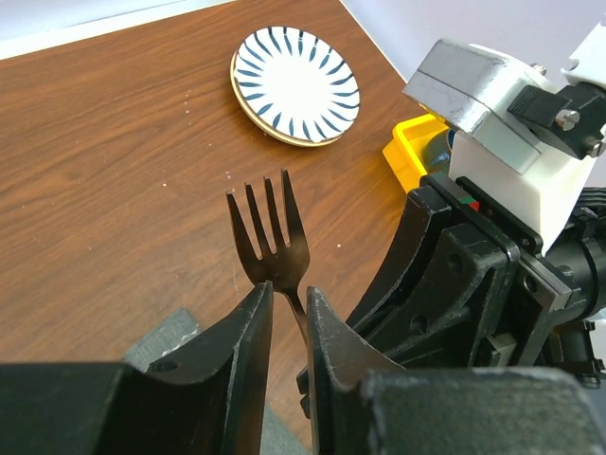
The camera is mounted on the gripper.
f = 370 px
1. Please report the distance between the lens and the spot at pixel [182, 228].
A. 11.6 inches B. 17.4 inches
B.
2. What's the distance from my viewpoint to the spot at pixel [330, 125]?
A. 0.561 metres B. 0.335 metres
A.
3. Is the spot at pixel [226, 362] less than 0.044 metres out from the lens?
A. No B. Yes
A.
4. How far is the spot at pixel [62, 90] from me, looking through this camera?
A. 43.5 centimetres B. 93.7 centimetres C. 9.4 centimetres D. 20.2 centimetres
A.
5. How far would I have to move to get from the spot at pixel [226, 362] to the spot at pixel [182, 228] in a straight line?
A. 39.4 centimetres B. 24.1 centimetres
A.
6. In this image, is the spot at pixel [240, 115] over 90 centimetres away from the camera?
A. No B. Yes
A.
